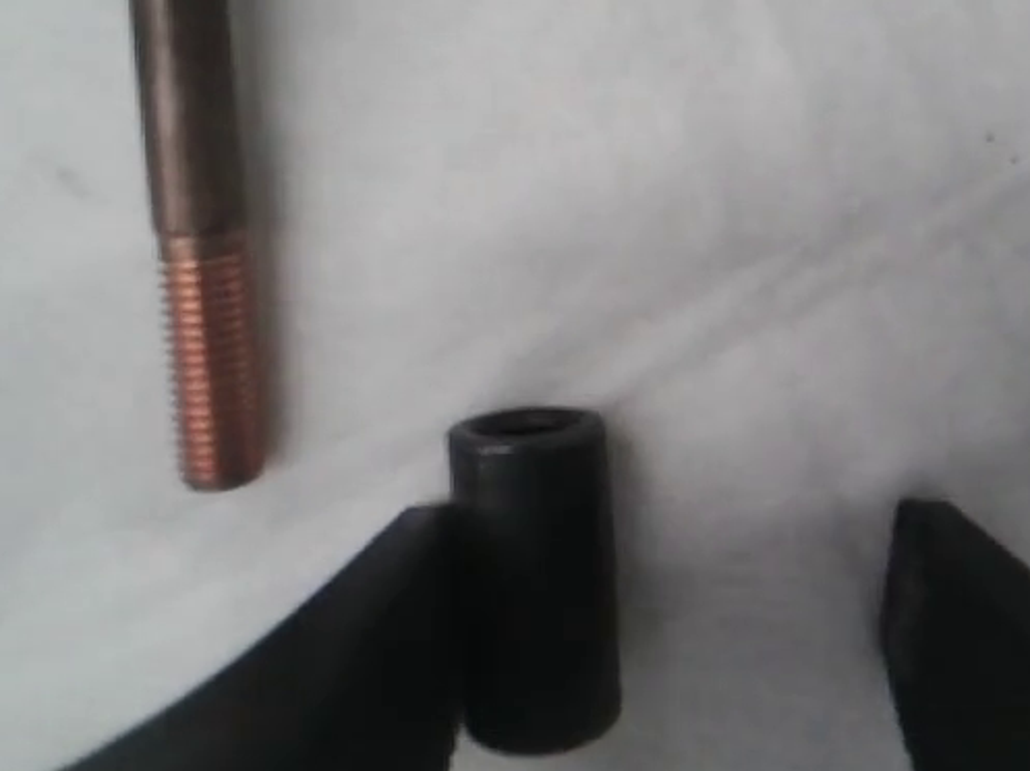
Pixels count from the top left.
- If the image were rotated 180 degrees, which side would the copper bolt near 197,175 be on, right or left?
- right
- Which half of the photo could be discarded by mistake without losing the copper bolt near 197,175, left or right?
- right
